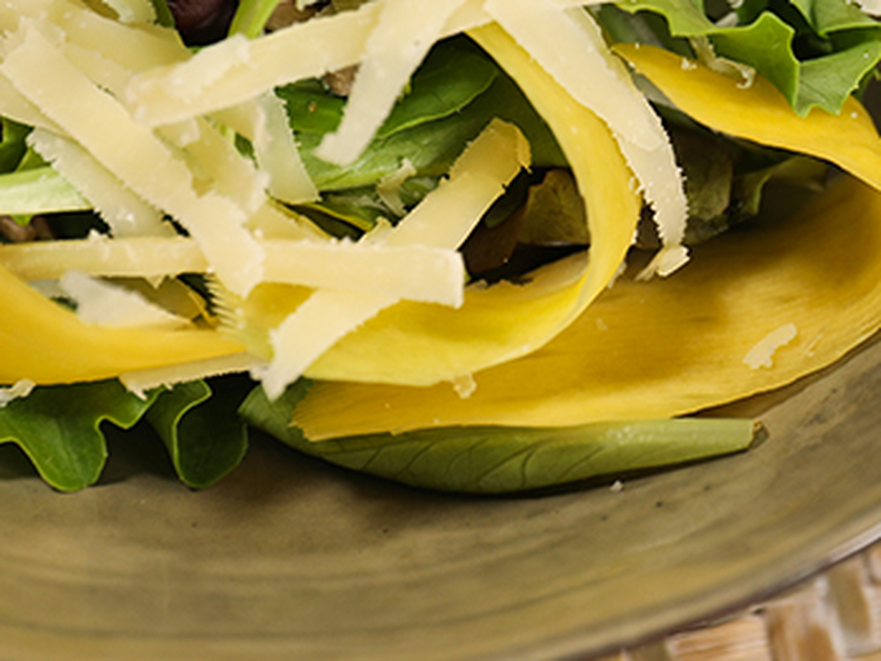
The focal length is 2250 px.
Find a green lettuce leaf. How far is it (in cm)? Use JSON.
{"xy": [511, 452], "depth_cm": 20.1}
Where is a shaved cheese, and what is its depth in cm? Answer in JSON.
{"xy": [432, 3], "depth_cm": 18.4}
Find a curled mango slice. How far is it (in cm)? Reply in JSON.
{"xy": [708, 301], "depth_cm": 20.6}
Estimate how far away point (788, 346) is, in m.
0.204
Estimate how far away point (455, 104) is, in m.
0.194
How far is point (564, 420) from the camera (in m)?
0.197
